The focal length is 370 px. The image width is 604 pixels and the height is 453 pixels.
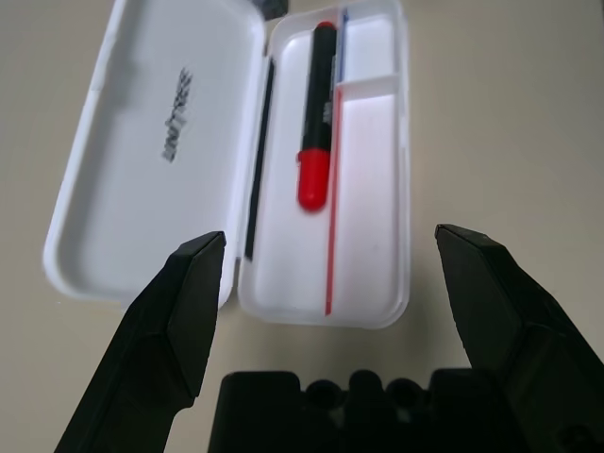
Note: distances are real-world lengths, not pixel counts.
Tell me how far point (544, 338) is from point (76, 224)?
16.1 centimetres

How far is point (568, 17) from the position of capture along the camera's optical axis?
20.4 cm

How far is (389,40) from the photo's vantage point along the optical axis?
23.1 centimetres

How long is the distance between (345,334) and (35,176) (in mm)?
277

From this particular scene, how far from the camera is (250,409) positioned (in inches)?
2.36

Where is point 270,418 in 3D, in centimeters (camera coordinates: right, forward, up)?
(-0.5, 5.8, -3.0)

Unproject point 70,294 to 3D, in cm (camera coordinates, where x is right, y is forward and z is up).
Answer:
(-9.0, 14.3, -2.6)

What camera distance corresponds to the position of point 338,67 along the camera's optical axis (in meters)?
0.229

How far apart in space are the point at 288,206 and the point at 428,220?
3.01 inches

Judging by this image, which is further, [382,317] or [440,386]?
[382,317]

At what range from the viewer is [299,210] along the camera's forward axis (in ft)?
0.685

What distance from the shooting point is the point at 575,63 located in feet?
0.640

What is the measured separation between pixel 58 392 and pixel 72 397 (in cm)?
1.2

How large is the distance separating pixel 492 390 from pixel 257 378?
0.039 metres

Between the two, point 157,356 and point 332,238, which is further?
point 332,238

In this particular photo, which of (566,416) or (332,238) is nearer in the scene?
(566,416)

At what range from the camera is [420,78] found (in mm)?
221

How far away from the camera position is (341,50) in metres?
0.234

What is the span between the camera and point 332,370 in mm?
181

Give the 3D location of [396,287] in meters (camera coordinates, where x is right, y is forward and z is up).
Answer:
(0.046, 0.181, -0.029)

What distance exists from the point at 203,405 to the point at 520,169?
0.203m
